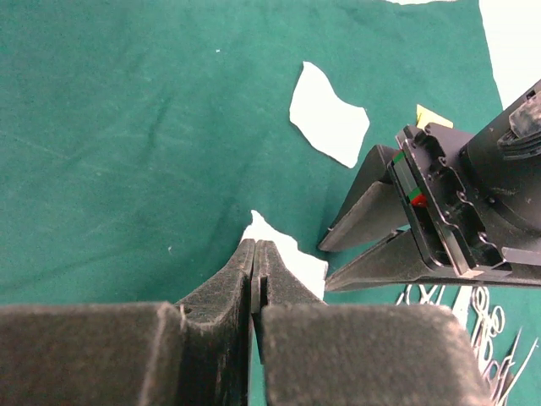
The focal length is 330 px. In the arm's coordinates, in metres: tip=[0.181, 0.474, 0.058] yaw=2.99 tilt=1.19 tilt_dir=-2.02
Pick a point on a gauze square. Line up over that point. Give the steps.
Gauze square: at (291, 253)
Spot straight below the gripper: (219, 250)
Error right in the image: about 0.049 m
Error up in the image: about 0.000 m
Image right, in the arm's axes = (cos(yaw), sin(yaw)) = (cos(2.99), sin(2.99)) = (-0.989, 0.151)
Image up, in the arm's axes = (-sin(yaw), cos(yaw)) = (-0.151, -0.989)
Move = error right * image right + error up * image up = 0.049 * (-0.989, 0.151) + 0.000 * (-0.151, -0.989) = (-0.048, 0.007) m
Goal = tip + move = (0.181, 0.474) + (-0.048, 0.007) = (0.133, 0.481) m
Distance to move = sqrt((-0.048)^2 + 0.007^2) = 0.049 m
Lined up already (within 0.02 m)? 0.049 >= 0.02, so no
